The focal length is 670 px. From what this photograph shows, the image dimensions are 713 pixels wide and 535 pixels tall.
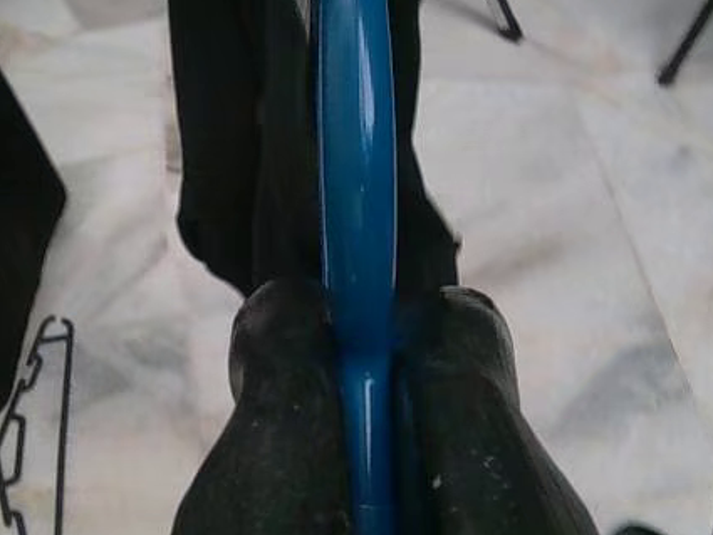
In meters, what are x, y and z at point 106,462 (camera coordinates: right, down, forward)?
(-0.299, 0.234, 0.773)

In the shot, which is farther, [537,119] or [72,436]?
[537,119]

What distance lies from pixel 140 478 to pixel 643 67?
0.934 m

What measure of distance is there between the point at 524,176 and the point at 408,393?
36.53 inches

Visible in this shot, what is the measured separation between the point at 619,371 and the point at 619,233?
200mm

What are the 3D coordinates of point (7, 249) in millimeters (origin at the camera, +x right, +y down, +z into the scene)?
(-411, -22, 768)

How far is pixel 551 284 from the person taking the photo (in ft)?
2.883

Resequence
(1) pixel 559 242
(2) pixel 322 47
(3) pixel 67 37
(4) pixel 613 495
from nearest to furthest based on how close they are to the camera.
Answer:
(2) pixel 322 47 < (4) pixel 613 495 < (1) pixel 559 242 < (3) pixel 67 37

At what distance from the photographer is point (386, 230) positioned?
8.6 cm

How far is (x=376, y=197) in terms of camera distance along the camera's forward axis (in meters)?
0.086

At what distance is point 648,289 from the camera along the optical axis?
87.6 cm

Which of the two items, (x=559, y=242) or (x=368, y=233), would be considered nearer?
(x=368, y=233)

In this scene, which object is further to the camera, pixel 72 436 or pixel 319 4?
pixel 72 436

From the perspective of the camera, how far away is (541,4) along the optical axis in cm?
114.4

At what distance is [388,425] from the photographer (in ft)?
0.263

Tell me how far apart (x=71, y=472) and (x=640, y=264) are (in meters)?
0.760

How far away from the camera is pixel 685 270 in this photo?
35.04 inches

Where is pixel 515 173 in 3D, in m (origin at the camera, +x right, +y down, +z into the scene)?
(0.223, -0.129, 0.966)

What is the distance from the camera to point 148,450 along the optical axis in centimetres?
78.1

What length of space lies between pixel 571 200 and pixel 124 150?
2.147ft

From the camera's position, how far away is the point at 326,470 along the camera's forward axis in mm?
61

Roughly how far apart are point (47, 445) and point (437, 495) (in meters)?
0.842

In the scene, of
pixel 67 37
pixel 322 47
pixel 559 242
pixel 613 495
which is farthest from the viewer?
pixel 67 37
